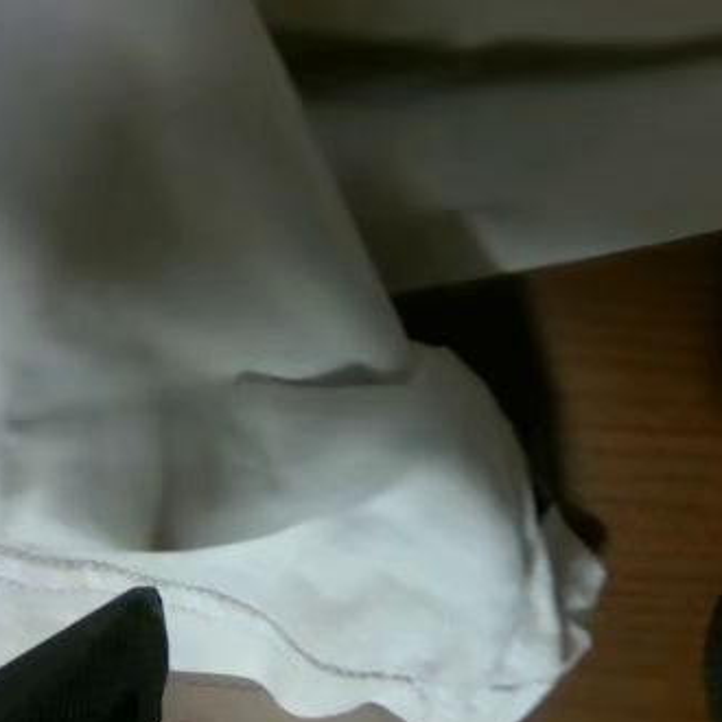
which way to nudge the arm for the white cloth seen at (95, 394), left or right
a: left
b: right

a

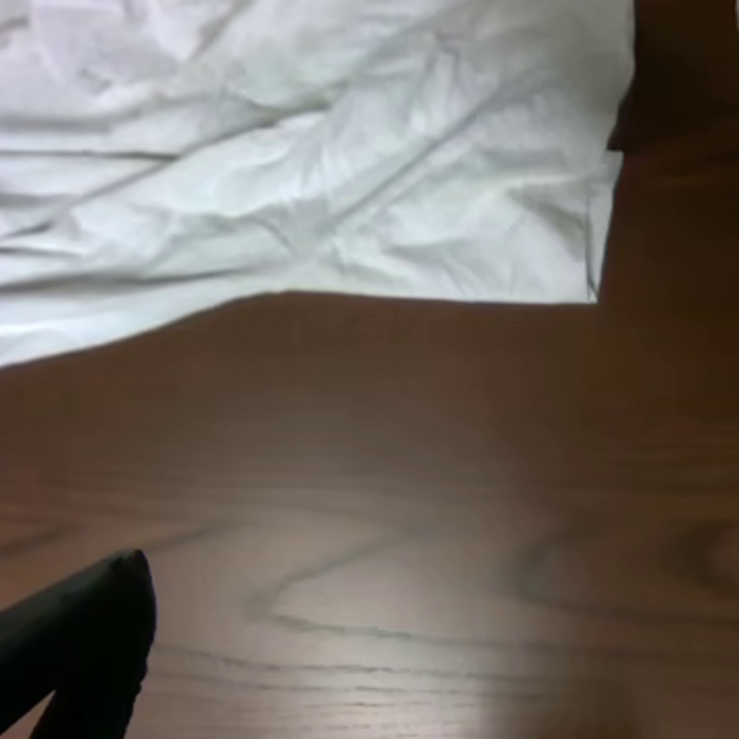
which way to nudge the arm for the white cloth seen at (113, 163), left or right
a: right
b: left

b

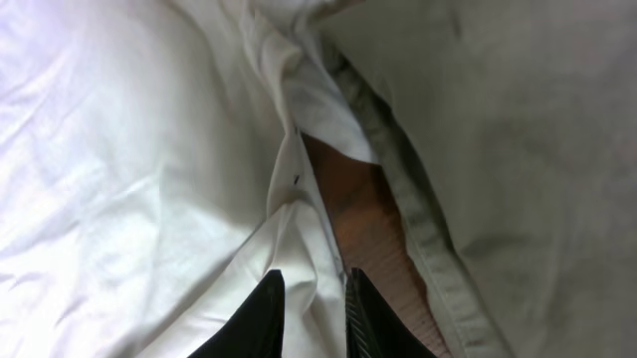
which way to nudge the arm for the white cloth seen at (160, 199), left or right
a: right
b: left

b

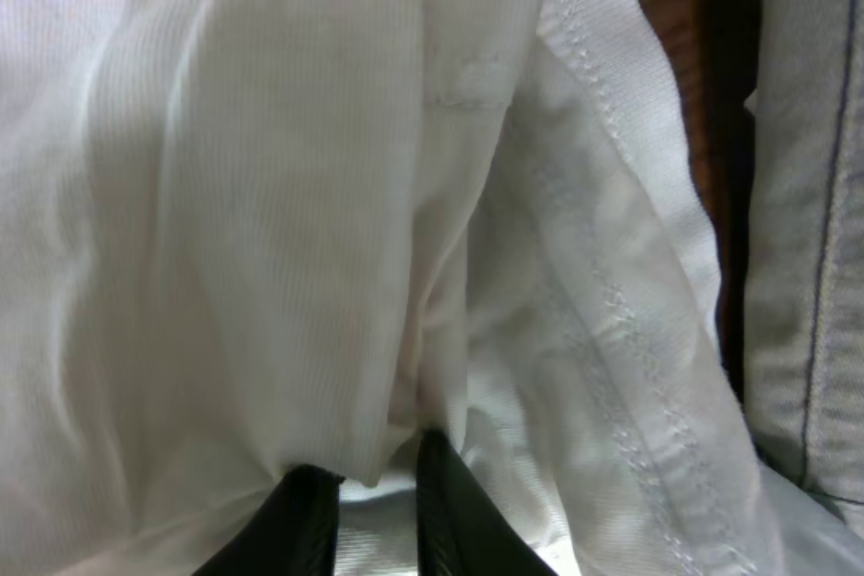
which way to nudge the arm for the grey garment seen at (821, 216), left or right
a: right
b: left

a

